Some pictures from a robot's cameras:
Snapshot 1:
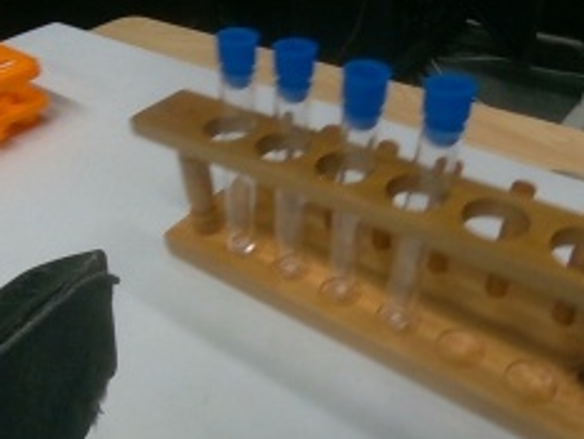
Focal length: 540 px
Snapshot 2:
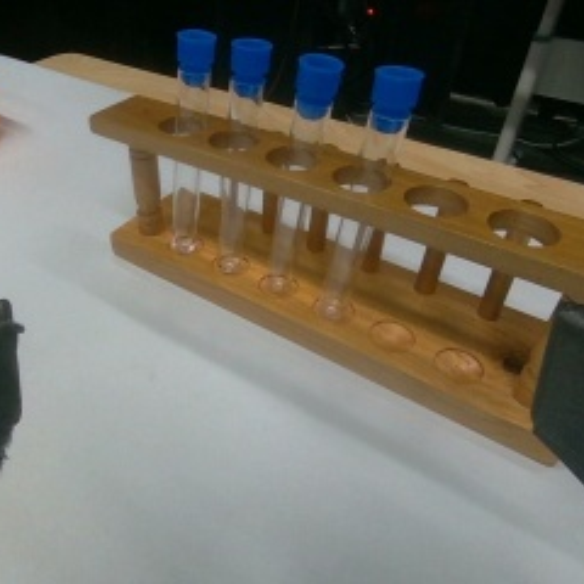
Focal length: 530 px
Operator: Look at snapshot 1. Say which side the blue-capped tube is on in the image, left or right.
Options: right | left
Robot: right
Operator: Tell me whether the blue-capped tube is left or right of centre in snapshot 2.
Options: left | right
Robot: left
